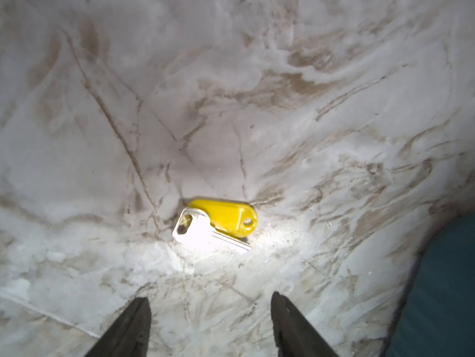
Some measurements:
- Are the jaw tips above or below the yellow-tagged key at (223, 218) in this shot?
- below
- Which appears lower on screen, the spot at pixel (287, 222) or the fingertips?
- the fingertips
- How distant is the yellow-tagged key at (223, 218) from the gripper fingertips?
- 0.050 m
